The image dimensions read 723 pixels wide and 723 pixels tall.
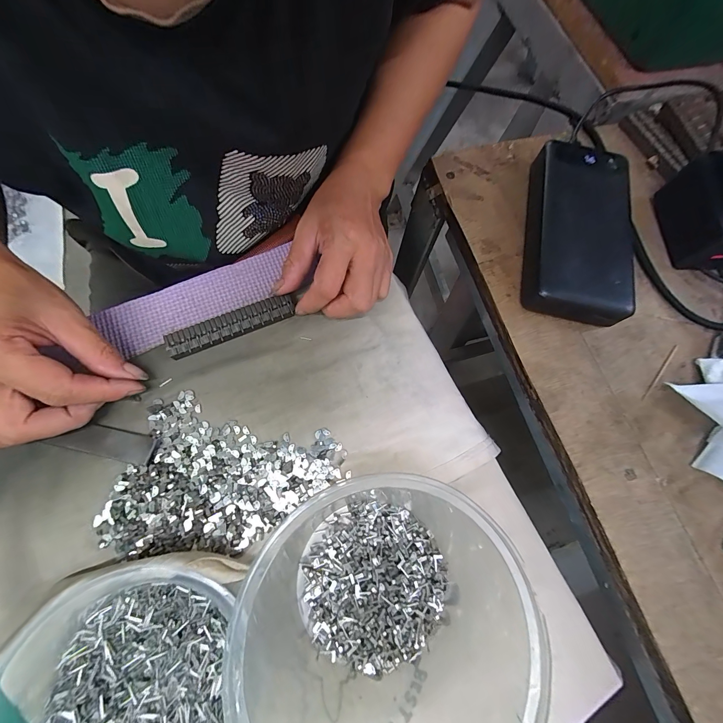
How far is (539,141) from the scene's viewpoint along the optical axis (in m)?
0.294

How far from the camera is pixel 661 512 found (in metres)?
0.206

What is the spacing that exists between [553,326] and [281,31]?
0.817 feet

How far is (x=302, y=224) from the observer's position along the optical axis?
243 millimetres

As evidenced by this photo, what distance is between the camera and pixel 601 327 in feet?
0.778

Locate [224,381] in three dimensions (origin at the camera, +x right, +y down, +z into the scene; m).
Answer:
(-0.103, 0.015, 0.237)

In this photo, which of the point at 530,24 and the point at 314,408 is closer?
the point at 314,408

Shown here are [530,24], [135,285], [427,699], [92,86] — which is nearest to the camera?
[92,86]

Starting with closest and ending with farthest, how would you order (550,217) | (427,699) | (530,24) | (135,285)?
(427,699) < (550,217) < (135,285) < (530,24)

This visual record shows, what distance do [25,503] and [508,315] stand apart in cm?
34.3

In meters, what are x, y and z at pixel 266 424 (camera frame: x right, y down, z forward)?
(-0.069, 0.045, 0.230)

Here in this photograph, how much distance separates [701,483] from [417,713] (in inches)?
9.27

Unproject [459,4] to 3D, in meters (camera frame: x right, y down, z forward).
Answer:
(0.079, -0.289, 0.256)

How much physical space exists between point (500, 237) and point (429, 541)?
24.2cm

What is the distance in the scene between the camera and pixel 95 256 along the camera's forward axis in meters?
0.386

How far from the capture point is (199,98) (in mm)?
181

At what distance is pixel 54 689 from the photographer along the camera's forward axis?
0.162 metres

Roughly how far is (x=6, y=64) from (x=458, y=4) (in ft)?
1.005

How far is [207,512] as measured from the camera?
0.670ft

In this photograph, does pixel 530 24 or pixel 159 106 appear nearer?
pixel 159 106

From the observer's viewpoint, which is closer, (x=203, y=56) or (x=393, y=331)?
(x=203, y=56)

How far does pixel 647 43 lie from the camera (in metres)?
0.396

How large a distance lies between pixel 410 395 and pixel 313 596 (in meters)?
0.150
